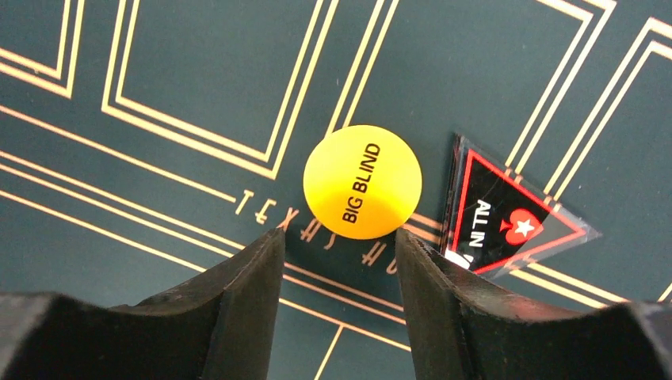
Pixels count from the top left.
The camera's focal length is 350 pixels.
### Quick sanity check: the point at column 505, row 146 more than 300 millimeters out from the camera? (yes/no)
No

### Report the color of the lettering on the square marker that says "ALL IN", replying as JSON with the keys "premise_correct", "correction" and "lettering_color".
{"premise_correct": false, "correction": "The marker that says ALL IN is triangular, not square.", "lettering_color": "white"}

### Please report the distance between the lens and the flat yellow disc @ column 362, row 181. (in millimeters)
About 135 millimeters

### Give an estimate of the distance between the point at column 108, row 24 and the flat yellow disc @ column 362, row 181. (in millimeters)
About 117 millimeters

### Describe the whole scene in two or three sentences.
A dark table surface printed with pale lines and outlined boxes holds a round yellow marker reading "BIG BLIND" and a black triangular marker with a red border reading "ALL IN". Two dark gripper fingers reach in from the bottom of the view, near the yellow marker.

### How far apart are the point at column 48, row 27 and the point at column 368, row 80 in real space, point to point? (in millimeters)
About 129 millimeters

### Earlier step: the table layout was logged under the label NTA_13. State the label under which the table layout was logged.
It was logged under NTA_13.

